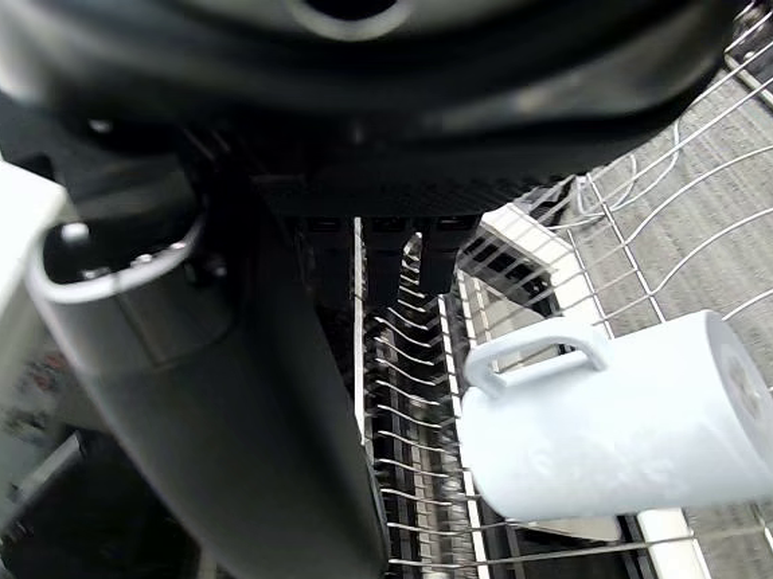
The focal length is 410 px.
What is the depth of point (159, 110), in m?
0.05
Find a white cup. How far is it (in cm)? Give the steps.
Position in the image: (612, 430)
Endpoints: (615, 337), (627, 513)
Apparent size = √((627 - 615)² + (513 - 337)²) = 176 px
Real size ≈ 7.5 cm
Distance from the camera = focal length · real size / apparent size = 410 · 7.5 / 176 = 17.5 cm
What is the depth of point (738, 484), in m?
0.15
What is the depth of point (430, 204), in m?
0.07
